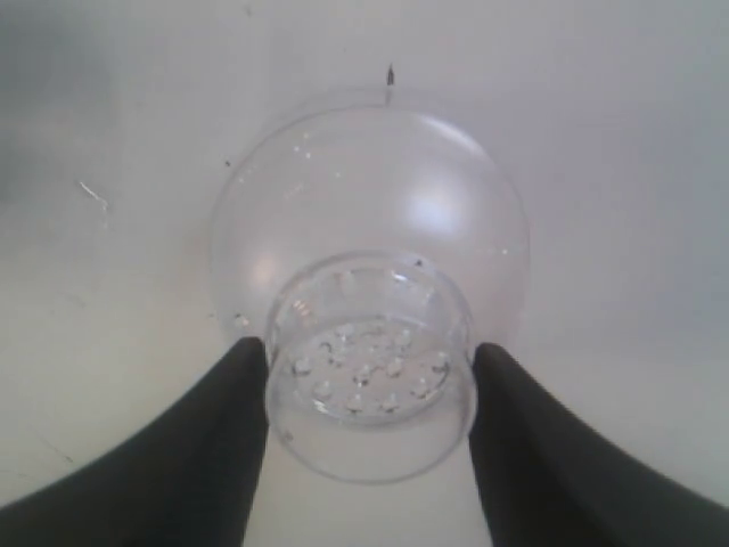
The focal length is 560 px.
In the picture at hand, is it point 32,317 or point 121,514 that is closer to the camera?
point 121,514

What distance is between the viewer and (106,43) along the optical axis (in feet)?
0.509

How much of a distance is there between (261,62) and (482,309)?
98 millimetres

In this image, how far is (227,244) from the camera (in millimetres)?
172

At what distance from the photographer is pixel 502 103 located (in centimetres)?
15.8

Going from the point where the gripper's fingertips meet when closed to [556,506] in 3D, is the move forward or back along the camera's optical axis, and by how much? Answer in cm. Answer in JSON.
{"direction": "back", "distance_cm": 4.8}

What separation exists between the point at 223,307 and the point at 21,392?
0.279 ft

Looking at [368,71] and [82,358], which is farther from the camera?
[82,358]

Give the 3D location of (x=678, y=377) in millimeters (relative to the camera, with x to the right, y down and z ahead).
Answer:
(106, 44, 191)

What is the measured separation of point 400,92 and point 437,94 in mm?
11

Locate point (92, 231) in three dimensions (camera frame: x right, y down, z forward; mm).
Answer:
(-85, -5, 177)

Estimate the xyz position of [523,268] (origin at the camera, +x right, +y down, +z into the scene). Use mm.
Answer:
(50, 6, 175)

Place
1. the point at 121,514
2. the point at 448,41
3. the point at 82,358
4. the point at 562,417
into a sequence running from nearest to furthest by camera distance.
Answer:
the point at 121,514 < the point at 562,417 < the point at 448,41 < the point at 82,358

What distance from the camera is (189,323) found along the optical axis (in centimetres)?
18.9

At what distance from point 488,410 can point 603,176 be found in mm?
93

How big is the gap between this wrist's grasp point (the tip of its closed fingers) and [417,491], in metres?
0.112

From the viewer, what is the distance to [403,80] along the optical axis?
0.156 m

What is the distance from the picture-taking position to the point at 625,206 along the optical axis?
0.169m

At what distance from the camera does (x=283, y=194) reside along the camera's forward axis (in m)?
0.163

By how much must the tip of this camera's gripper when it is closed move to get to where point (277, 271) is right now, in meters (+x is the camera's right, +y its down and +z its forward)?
(-0.027, -0.027, 0.048)

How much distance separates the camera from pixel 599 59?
0.501 ft

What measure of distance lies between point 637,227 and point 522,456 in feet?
0.361

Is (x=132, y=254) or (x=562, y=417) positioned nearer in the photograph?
(x=562, y=417)

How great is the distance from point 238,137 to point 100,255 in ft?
0.199

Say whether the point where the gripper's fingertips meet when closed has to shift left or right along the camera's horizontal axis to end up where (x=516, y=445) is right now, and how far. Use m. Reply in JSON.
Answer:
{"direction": "right", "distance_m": 0.023}

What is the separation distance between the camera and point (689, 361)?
0.189 m

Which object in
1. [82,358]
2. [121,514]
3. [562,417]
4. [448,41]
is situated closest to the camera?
[121,514]
